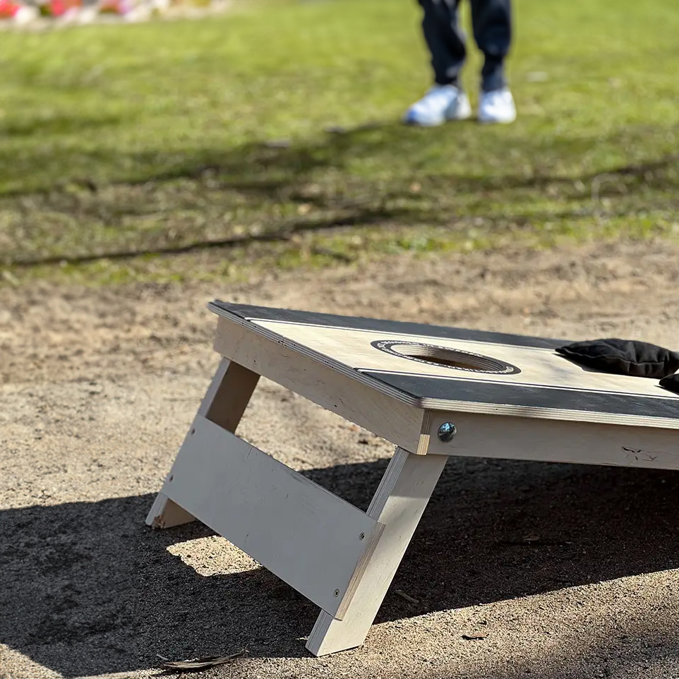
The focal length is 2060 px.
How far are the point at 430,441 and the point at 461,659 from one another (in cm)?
51

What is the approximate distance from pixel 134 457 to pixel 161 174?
23.2ft

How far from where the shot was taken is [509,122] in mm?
15352

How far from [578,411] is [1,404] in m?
3.35

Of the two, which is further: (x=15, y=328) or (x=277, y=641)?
(x=15, y=328)

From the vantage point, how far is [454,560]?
17.9ft

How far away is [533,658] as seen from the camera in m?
4.50

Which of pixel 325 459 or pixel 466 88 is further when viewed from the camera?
pixel 466 88

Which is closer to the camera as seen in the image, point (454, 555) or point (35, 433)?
point (454, 555)

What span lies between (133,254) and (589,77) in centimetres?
875

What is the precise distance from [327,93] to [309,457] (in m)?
11.7

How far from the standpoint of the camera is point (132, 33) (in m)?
25.5

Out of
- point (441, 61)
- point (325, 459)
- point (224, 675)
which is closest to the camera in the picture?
point (224, 675)

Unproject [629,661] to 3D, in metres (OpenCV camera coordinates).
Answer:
(0.63, 0.70, 4.45)

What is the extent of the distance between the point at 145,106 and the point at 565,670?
13.2 metres

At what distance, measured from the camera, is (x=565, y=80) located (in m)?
18.6

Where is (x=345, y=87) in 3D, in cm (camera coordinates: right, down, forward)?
(5, -228, 1861)

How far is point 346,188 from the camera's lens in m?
13.0

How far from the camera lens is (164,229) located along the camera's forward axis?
38.1 feet

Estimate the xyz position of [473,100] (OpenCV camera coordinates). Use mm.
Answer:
(1115, -1981, 17047)

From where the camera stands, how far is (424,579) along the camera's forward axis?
524cm

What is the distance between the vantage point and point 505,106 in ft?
50.5

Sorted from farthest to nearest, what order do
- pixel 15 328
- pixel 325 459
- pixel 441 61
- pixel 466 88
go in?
pixel 466 88, pixel 441 61, pixel 15 328, pixel 325 459
